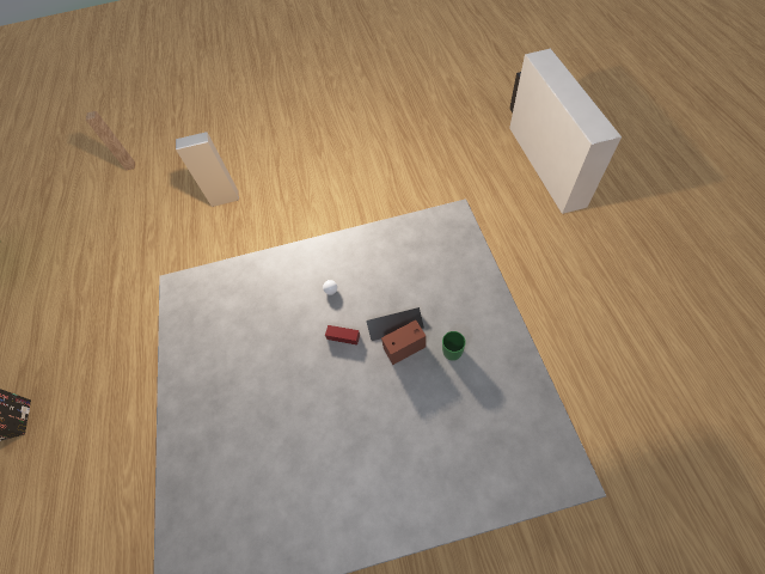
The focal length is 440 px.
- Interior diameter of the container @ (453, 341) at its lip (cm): 5.5
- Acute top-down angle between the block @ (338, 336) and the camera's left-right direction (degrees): 13
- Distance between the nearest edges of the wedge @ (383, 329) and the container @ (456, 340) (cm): 7.6
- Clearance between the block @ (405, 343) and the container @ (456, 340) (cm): 4.2
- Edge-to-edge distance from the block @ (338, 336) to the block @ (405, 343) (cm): 7.4
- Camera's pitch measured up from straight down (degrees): 31
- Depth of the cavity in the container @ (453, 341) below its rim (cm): 6.0
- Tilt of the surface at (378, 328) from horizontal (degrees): 35
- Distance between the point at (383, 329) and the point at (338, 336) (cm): 12.3
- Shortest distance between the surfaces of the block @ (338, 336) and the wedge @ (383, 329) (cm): 2.6
